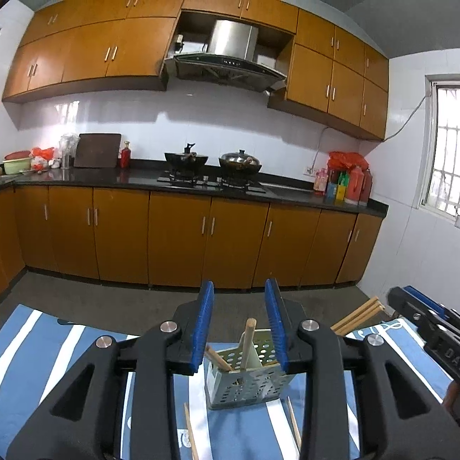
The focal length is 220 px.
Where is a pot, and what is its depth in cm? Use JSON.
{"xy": [237, 163], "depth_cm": 146.1}
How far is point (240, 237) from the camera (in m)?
1.441
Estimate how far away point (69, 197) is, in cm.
106.2
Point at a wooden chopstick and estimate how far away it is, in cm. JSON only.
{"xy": [186, 406], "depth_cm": 25.8}
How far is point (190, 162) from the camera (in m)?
1.355
